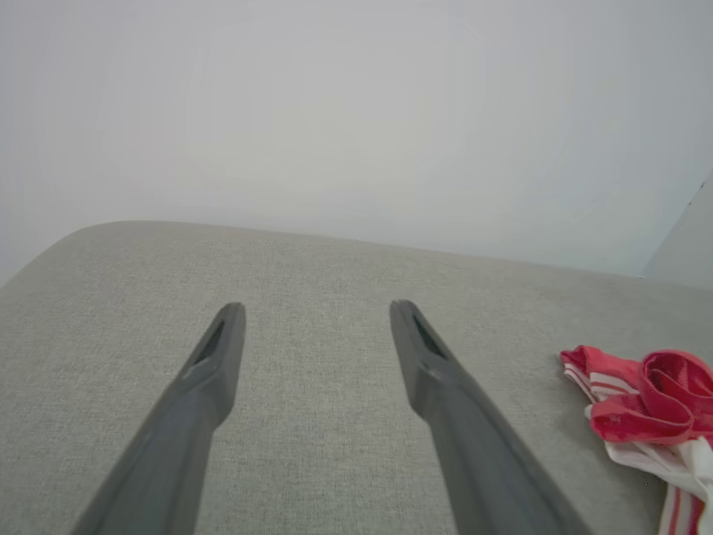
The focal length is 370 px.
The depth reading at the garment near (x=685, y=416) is 9.1 in.
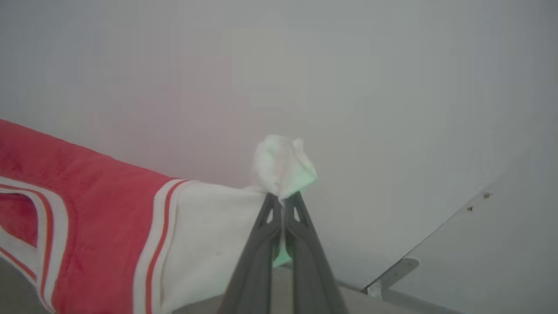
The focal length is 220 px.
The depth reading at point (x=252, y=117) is 12.7 in.
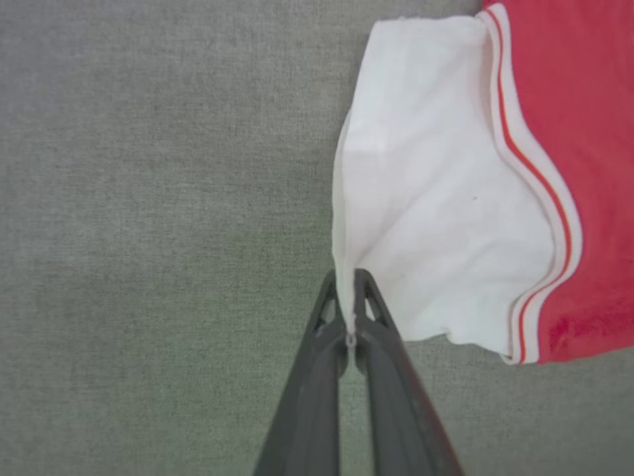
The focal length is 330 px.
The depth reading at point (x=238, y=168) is 5.7 in.
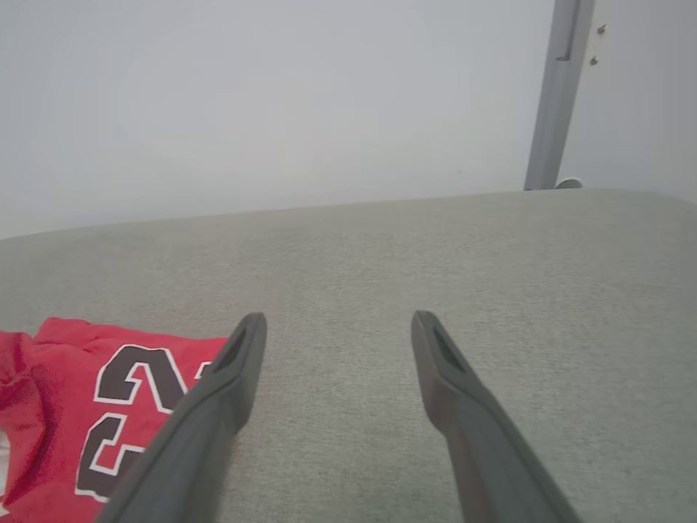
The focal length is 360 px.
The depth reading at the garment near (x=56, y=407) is 8.4 in.
